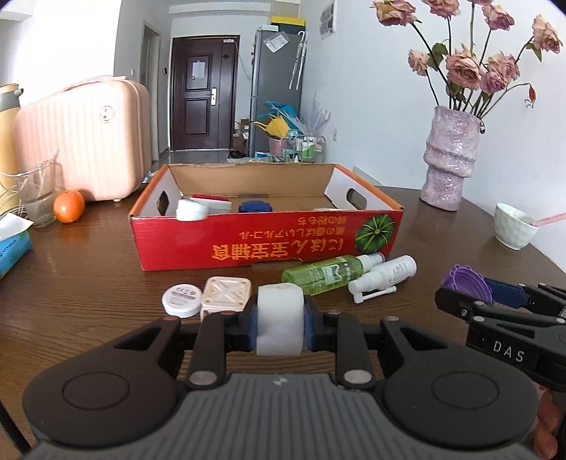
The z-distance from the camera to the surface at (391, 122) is 1121 millimetres.
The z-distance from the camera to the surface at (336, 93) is 1727 millimetres.
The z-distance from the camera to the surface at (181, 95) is 3869 millimetres.
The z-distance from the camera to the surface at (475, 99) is 432 millimetres.
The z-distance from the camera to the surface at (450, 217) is 517 millimetres.
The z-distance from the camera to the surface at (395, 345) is 76 millimetres.
